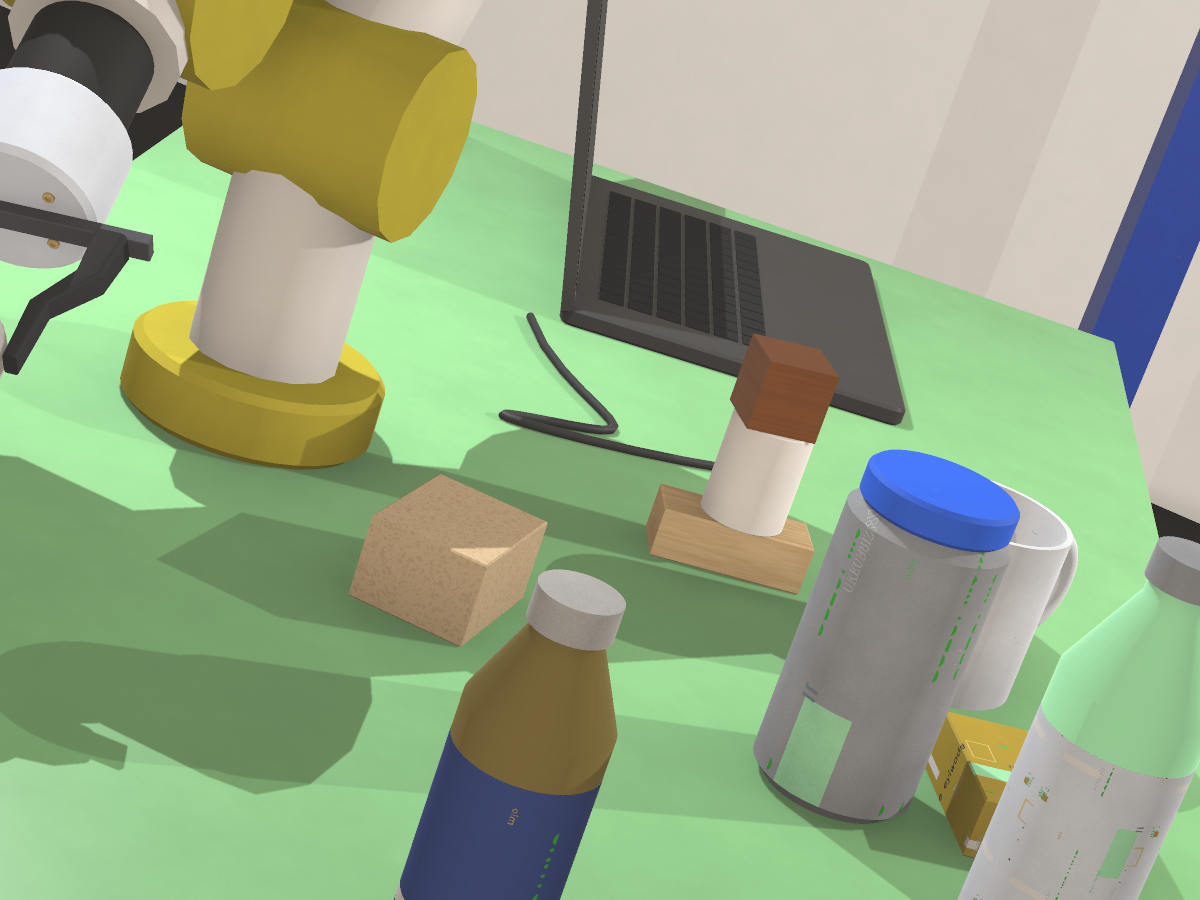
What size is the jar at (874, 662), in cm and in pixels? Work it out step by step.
Actual size ≈ 15.7 cm
Edges: (815, 812), (954, 463)
Size in the image = √((954 - 815)² + (812 - 463)²) = 376 px
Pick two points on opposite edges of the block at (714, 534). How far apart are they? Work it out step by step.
Actual size ≈ 8.4 cm
Edges: (649, 517), (810, 561)
Size in the image = √((810 - 649)² + (561 - 517)²) = 167 px
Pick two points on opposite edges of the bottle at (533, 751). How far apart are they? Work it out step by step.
Actual size ≈ 5.2 cm
Edges: (452, 724), (603, 775)
Size in the image = √((603 - 452)² + (775 - 724)²) = 159 px
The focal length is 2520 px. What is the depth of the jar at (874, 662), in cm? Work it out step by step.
Distance = focal length · actual size / size in the image = 2520 · 15.7 / 376 = 105.2 cm
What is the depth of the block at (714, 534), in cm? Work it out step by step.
Distance = focal length · actual size / size in the image = 2520 · 8.4 / 167 = 126.8 cm
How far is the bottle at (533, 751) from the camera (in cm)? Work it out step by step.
Distance = focal length · actual size / size in the image = 2520 · 5.2 / 159 = 82.4 cm
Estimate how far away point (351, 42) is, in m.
1.16
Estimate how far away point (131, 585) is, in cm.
105.3
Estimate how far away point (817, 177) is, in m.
4.59
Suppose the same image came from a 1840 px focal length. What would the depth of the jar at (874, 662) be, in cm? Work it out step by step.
Distance = focal length · actual size / size in the image = 1840 · 15.7 / 376 = 76.8 cm
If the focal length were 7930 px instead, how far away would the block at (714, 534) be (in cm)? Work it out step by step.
Distance = focal length · actual size / size in the image = 7930 · 8.4 / 167 = 398.9 cm
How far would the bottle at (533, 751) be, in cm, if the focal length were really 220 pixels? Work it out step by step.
Distance = focal length · actual size / size in the image = 220 · 5.2 / 159 = 7.2 cm
